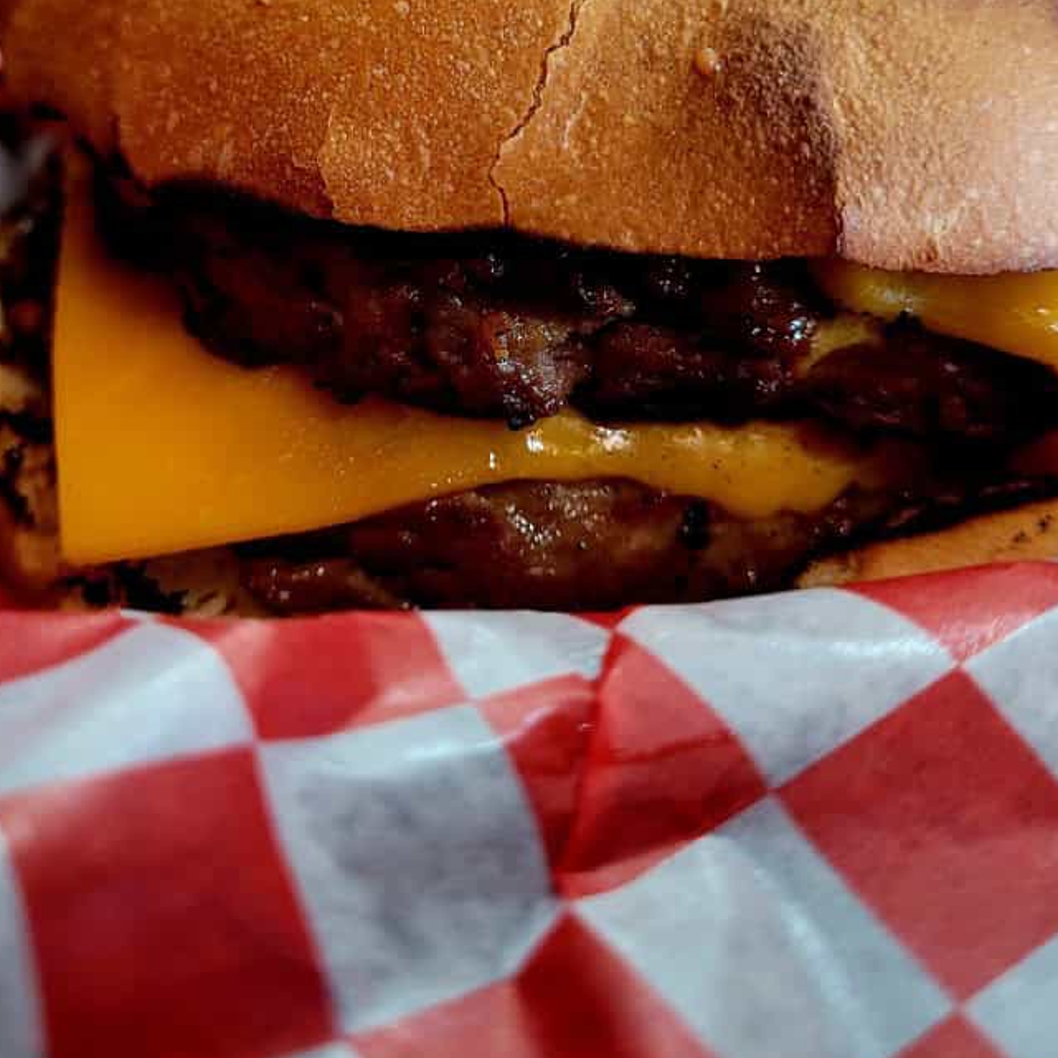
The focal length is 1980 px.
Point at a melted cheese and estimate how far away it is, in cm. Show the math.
Position in the image: (325, 451)
Edge pixels: (58, 406), (877, 476)
Size in pixels = √((877 − 58)² + (476 − 406)²) = 822 px
Real size ≈ 7.6 cm
Depth = focal length × real size ÷ size in pixels = 1980 × 7.6 ÷ 822 = 18.3 cm
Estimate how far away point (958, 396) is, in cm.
18.0
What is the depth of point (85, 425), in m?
0.19
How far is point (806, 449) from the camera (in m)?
0.18
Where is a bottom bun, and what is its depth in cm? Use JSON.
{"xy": [456, 529], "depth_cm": 18.0}
